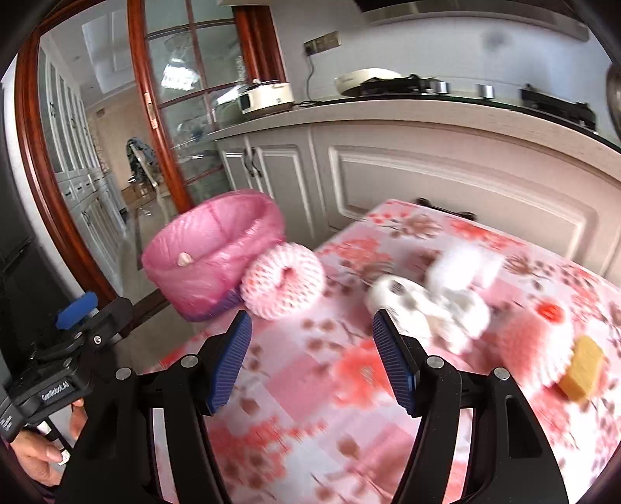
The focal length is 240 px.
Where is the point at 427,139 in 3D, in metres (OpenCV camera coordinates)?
(0.208, -0.213, 0.363)

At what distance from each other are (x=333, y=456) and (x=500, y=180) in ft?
1.45

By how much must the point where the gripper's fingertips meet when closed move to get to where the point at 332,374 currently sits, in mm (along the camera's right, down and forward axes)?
(17, 74, 76)

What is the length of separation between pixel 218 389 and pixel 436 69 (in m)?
1.08

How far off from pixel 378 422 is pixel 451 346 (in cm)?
10.2

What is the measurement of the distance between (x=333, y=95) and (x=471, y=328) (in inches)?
50.94

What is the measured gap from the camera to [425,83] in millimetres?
447

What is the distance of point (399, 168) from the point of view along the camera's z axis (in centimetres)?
45.1

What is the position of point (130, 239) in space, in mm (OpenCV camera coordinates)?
(-2322, -220, 2422)

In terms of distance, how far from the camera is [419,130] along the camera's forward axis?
361 mm

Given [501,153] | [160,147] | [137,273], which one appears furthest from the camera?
[137,273]

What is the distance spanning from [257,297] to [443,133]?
1.292 ft

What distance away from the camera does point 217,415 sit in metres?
0.18

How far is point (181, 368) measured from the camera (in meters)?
0.07

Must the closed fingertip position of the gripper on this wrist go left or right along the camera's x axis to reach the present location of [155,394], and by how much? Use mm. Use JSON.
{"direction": "left", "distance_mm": 56}

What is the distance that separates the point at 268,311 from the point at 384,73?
82.2 cm

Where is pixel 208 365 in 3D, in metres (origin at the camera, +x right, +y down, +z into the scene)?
(-0.038, 0.040, 0.076)

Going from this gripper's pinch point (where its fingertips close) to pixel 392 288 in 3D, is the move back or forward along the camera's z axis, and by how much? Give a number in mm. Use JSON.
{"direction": "forward", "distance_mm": 83}

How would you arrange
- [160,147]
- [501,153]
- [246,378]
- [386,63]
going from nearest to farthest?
1. [246,378]
2. [501,153]
3. [386,63]
4. [160,147]

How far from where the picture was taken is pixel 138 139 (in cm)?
185.3

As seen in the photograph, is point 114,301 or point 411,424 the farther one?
point 411,424

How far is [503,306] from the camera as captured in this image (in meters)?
0.21

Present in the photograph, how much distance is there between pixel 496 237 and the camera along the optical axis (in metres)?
0.31

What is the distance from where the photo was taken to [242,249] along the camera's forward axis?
0.951 ft

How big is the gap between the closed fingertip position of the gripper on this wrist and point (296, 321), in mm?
145

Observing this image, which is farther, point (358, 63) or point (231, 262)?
point (358, 63)
